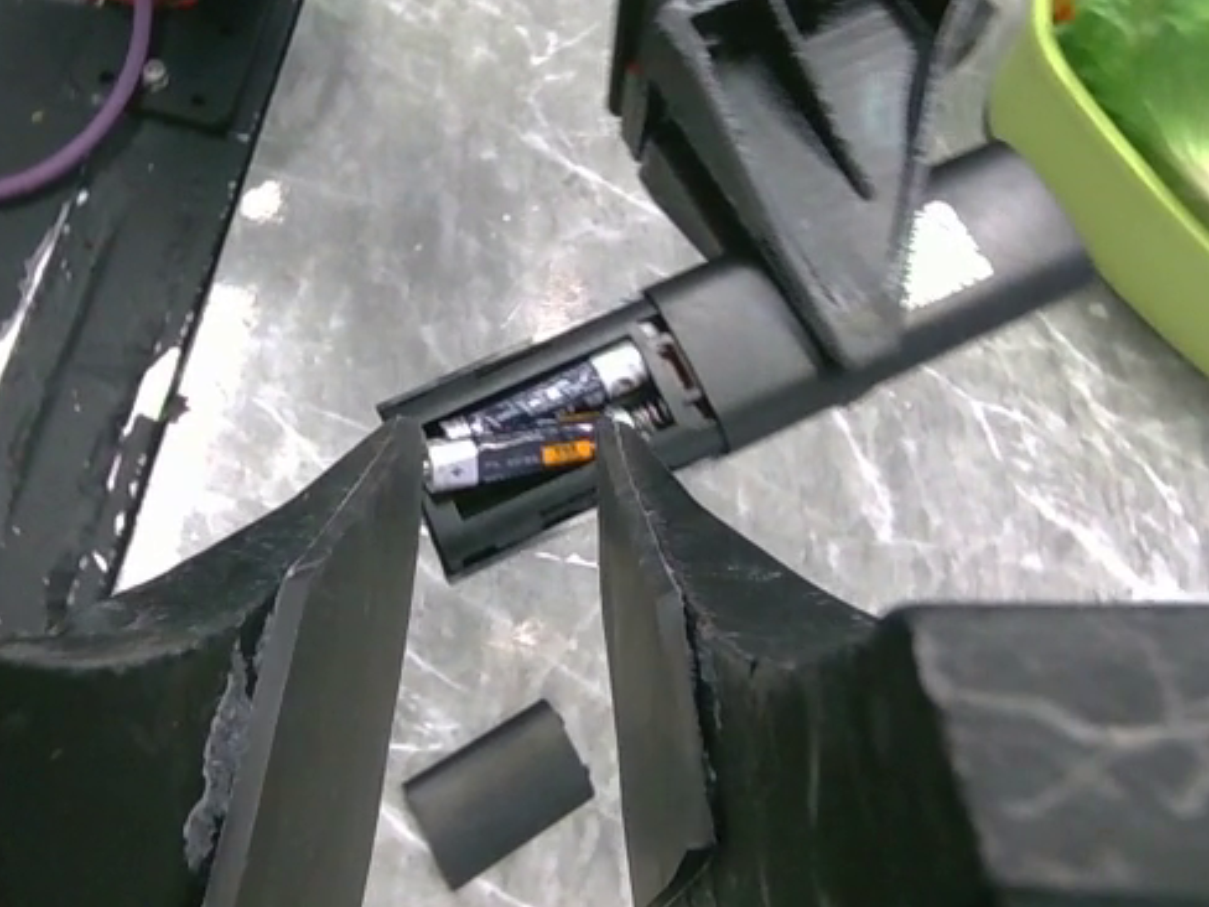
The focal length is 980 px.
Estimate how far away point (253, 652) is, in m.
0.071
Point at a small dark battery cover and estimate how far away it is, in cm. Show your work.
Location: (516, 779)
Endpoints: (426, 838), (572, 750)
Size in pixels = √((572 − 426)² + (838 − 750)²) = 170 px
True size ≈ 6.1 cm
Depth = focal length × true size / size in pixels = 980 × 6.1 / 170 = 35.2 cm
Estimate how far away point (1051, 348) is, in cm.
49.1
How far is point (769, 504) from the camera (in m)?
0.425
